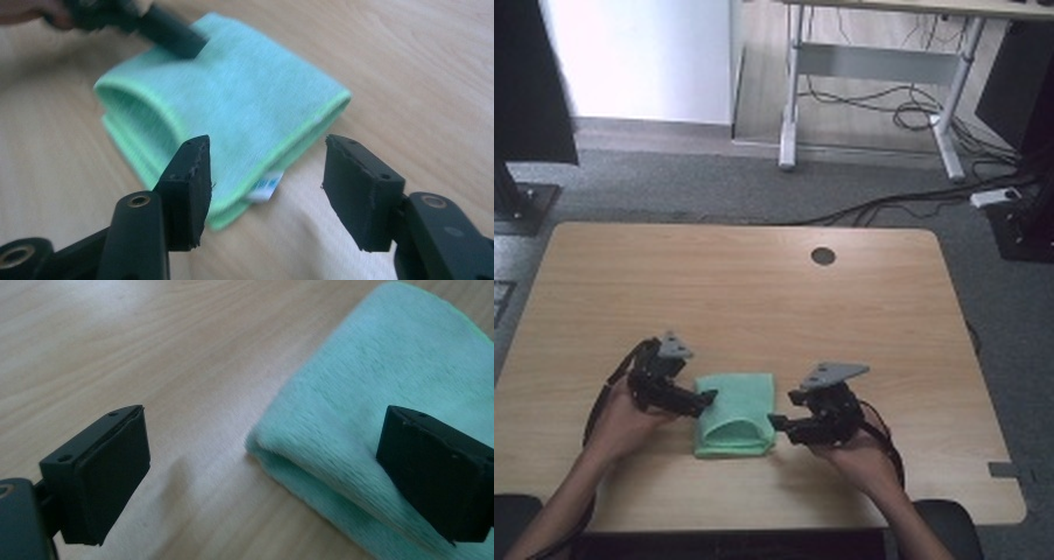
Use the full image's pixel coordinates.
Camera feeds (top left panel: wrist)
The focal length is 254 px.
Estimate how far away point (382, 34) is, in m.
0.21
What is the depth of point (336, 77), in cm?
19.0
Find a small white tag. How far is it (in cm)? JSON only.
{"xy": [268, 187], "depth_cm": 14.2}
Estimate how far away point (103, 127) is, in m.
0.19
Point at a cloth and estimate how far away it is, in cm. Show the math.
Pixel: (233, 99)
Opposite edges: (144, 185), (268, 38)
Span in the image = sqrt((268 - 144)^2 + (185 - 38)^2) = 192 px
Real span: about 12.8 cm
Depth = focal length * real span / span in the image = 254 * 12.8 / 192 = 16.9 cm
